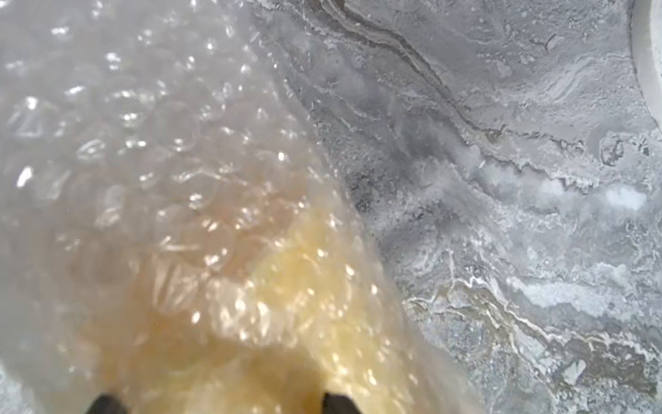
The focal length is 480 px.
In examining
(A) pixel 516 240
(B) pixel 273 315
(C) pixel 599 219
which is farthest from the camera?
(C) pixel 599 219

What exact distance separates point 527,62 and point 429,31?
0.211 feet

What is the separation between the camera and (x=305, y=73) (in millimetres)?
198

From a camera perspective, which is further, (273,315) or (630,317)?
(630,317)

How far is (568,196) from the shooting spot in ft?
0.919

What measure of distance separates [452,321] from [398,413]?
0.357 feet

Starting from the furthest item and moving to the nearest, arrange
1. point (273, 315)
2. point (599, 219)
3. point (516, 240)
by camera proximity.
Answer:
point (599, 219) > point (516, 240) > point (273, 315)

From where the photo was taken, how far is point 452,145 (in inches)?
9.42

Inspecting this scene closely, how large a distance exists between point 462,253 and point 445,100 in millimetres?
66

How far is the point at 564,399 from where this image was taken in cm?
26.7

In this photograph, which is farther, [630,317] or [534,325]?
[630,317]

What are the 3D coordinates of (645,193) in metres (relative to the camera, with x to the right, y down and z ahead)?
(0.170, -0.010, 0.315)

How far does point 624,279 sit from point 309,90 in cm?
20.5

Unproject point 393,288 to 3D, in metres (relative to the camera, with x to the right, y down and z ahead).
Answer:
(0.023, 0.031, 0.215)

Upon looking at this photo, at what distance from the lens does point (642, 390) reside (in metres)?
0.299

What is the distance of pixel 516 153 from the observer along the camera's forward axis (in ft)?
0.860

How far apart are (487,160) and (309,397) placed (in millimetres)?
174

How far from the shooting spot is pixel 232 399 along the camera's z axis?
0.334 ft

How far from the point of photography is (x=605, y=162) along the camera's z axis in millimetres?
298

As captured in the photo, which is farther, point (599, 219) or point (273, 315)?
point (599, 219)

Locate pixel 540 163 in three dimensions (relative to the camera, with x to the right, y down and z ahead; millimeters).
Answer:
(101, -22, 270)

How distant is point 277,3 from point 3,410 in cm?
16.7

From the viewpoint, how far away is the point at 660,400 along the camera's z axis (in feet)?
1.006
